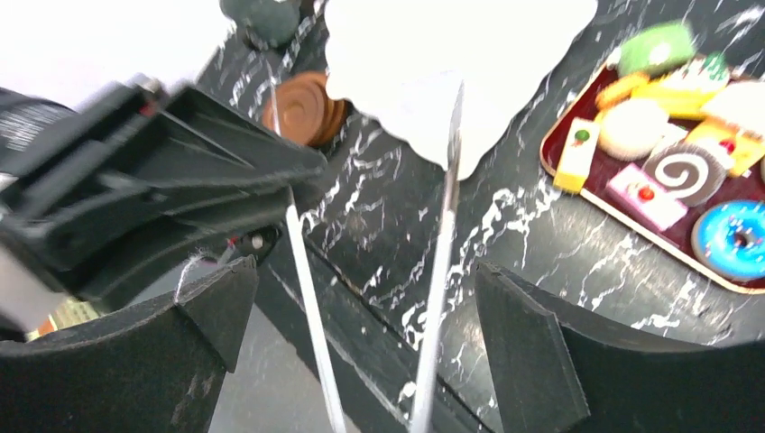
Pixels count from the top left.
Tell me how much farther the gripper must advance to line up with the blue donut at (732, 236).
4.8 in.
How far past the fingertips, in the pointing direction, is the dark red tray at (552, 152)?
10.0 in.
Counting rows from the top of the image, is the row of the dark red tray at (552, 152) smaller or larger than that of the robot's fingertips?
Smaller.
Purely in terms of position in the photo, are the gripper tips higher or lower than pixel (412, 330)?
Higher.
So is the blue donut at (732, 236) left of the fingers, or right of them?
Right.
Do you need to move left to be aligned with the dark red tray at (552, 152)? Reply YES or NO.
NO.
